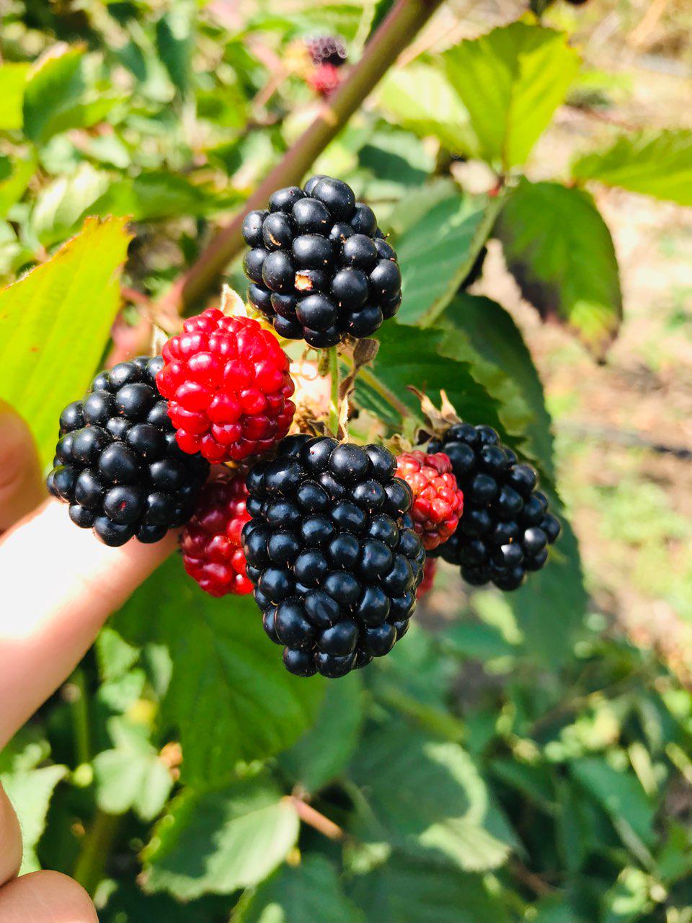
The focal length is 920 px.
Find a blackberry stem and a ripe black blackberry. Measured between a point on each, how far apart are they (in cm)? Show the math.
Blackberry stem: pixel (334, 391), depth ≈ 12.1 cm
Ripe black blackberry: pixel (331, 554), depth ≈ 10.9 cm
Difference in the image plane ≈ 2.0 cm
Depth difference = 12.1 - 10.9 = 1.2 cm
Straight-line distance = √(difference in the image plane² + depth difference²) = √(2.0² + 1.2²) = 2.3 cm
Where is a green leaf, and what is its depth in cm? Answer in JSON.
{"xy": [218, 674], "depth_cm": 16.2}
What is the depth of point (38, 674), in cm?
13.4
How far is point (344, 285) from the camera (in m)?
0.109
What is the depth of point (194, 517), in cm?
13.0
